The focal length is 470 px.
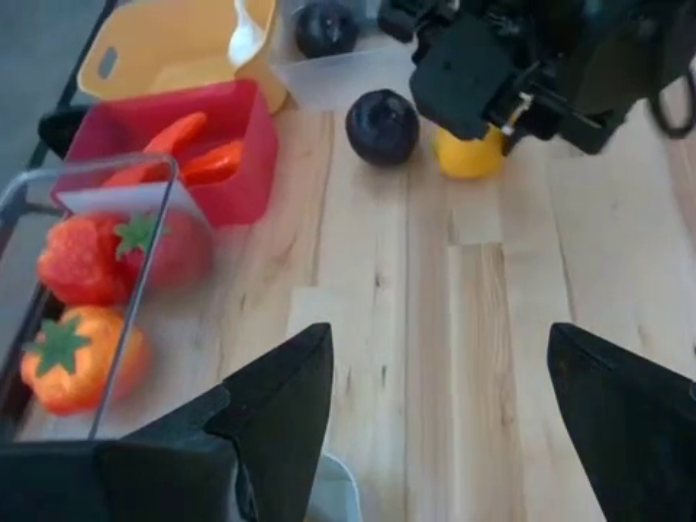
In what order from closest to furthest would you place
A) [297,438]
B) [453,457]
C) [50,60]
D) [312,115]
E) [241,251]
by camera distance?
[297,438], [453,457], [241,251], [312,115], [50,60]

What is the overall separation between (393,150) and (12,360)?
37.1 centimetres

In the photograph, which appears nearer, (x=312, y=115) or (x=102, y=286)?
(x=102, y=286)

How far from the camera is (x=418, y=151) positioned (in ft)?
1.440

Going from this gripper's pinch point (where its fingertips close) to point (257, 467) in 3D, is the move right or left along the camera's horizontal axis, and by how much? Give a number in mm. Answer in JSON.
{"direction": "left", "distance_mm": 34}

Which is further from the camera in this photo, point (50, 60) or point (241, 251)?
point (50, 60)

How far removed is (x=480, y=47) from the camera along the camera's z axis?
0.260 meters

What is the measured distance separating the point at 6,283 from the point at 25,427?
4.70 inches

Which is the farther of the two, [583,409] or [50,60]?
[50,60]

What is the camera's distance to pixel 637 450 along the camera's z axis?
0.224ft

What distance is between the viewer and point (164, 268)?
1.274 ft

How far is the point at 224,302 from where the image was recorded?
41.9 centimetres

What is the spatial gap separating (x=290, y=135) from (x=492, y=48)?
27.7 centimetres

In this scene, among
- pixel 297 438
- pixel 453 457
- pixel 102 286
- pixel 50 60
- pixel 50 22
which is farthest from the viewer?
pixel 50 22

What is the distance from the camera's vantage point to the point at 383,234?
0.405 metres

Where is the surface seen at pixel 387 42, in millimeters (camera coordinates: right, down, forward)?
(45, -241, 517)

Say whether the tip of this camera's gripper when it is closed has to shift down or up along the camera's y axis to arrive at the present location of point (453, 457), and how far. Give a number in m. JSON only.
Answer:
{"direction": "down", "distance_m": 0.110}

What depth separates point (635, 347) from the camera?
0.988 feet

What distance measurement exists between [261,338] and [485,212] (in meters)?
0.212

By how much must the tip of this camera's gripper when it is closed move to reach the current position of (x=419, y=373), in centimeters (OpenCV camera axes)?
(3.1, 6.2, 23.0)

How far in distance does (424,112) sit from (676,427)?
241mm

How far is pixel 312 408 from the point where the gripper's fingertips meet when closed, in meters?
0.034

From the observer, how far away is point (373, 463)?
317mm

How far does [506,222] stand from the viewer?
0.376 meters

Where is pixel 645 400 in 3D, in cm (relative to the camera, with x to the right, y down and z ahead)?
(4.5, 2.1, 6.6)

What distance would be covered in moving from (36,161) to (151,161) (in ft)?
6.760

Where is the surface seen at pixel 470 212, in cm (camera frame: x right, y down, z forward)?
(10.4, -4.1, 39.1)
